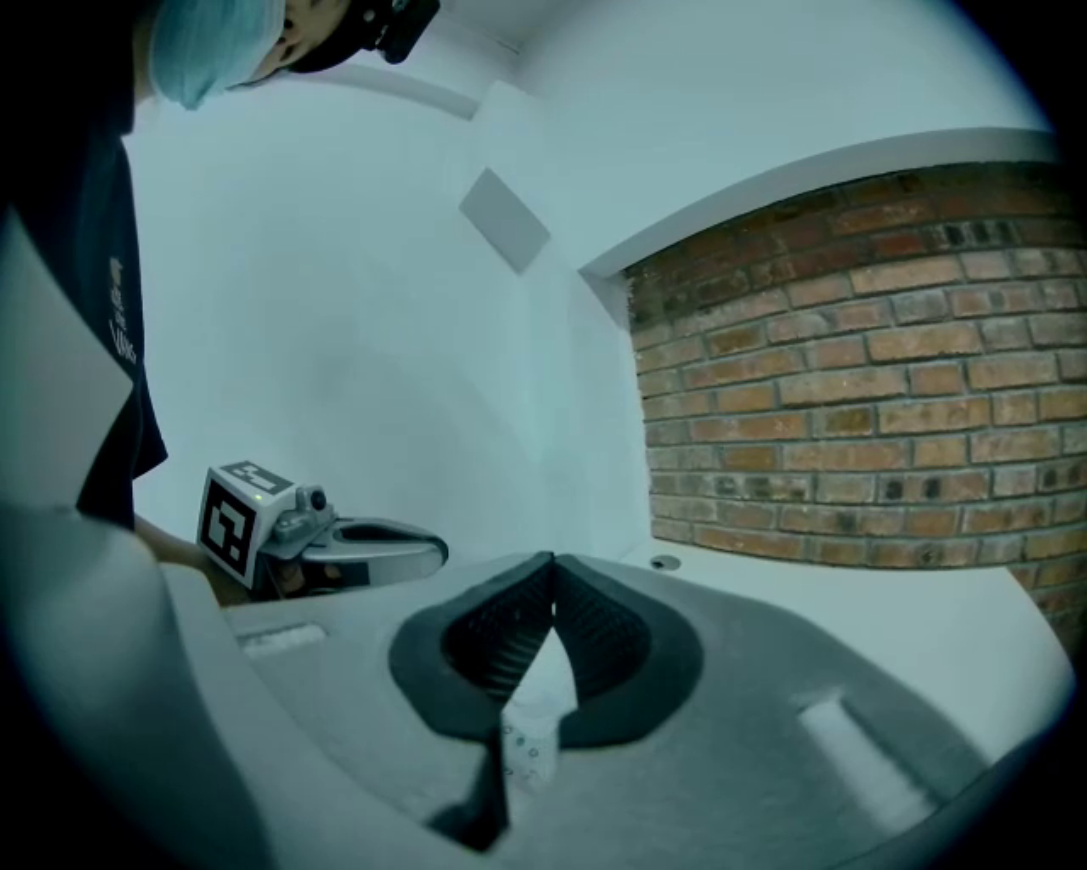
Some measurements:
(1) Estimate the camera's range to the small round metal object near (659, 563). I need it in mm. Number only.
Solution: 494
